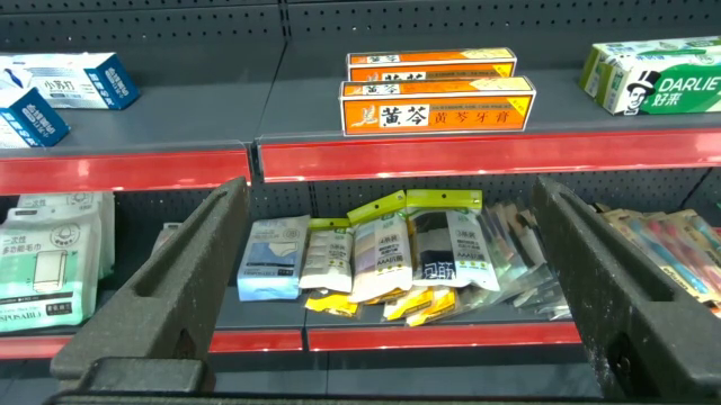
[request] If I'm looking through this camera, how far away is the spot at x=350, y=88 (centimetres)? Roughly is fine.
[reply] 36 centimetres
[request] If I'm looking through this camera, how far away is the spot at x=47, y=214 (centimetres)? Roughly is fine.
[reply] 74 centimetres
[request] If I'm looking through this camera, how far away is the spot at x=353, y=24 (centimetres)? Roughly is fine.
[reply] 59 centimetres
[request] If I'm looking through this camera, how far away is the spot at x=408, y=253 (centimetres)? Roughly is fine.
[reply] 71 centimetres
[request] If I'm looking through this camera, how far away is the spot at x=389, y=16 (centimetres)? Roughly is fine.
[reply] 58 centimetres
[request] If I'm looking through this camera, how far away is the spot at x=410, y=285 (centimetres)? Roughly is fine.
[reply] 66 centimetres
